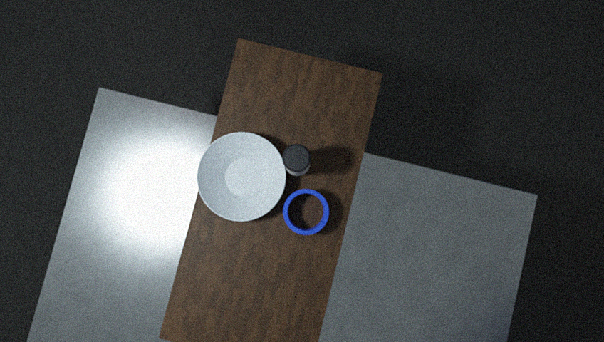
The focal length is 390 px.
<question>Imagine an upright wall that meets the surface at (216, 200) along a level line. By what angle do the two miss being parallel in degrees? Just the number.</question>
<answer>49</answer>
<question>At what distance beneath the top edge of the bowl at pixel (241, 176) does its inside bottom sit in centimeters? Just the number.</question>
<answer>4.1</answer>
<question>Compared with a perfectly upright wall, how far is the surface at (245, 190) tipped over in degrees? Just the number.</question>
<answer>90</answer>
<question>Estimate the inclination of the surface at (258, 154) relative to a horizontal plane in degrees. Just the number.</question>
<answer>38</answer>
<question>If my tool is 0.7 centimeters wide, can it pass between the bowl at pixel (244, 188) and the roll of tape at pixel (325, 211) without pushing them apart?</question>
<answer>Yes.</answer>
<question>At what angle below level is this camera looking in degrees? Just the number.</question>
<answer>86</answer>
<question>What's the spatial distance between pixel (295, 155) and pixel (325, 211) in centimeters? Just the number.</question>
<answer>14.9</answer>
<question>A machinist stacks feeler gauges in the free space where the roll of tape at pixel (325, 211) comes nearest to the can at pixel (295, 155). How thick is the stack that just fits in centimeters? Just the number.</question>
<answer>3.0</answer>
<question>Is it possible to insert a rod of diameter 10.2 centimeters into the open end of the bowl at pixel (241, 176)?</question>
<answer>Yes.</answer>
